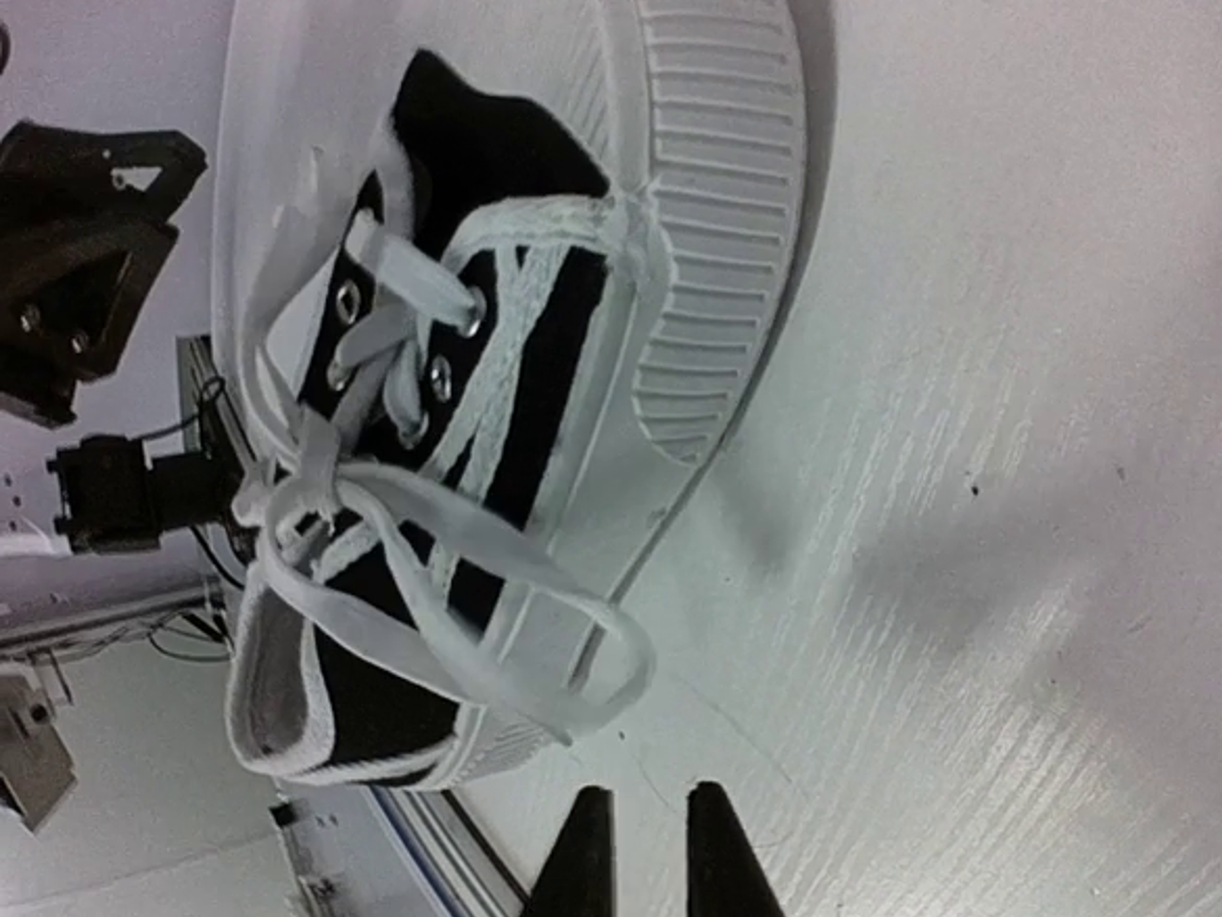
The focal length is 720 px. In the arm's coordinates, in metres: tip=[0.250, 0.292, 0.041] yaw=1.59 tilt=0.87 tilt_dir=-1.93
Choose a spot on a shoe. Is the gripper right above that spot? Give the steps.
Shoe: at (494, 341)
Spot straight below the gripper: (851, 693)
Offset right in the image ≈ -0.042 m
Offset up in the image ≈ 0.064 m
Image right, in the arm's axes = (cos(yaw), sin(yaw)) = (cos(1.59), sin(1.59)) = (-0.019, 1.000)
Image up, in the arm's axes = (-sin(yaw), cos(yaw)) = (-1.000, -0.019)
Move = offset right × image right + offset up × image up = -0.042 × (-0.019, 1.000) + 0.064 × (-1.000, -0.019) = (-0.063, -0.043) m
Goal = tip + move = (0.250, 0.292) + (-0.063, -0.043) = (0.187, 0.249) m
Distance to move = √((-0.063)² + (-0.043)²) = 0.076 m
Lined up (within 0.02 m)? 0.076 ≥ 0.02, so no
